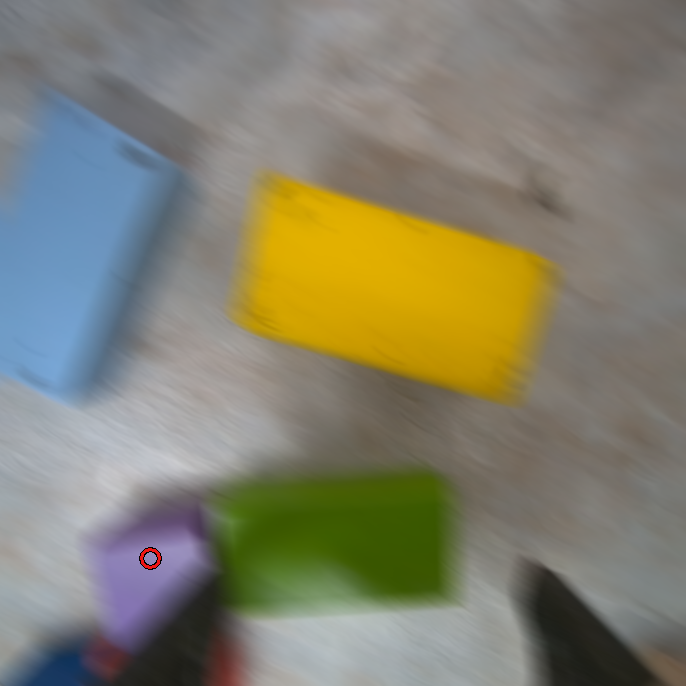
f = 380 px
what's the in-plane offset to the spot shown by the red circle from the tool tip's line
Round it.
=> Pointing the fingers straight at the spot shown by the red circle calls for a shift of 2 in left and 0 in up.
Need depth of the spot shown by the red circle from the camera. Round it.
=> The camera sees the spot shown by the red circle at a depth of 4 in.
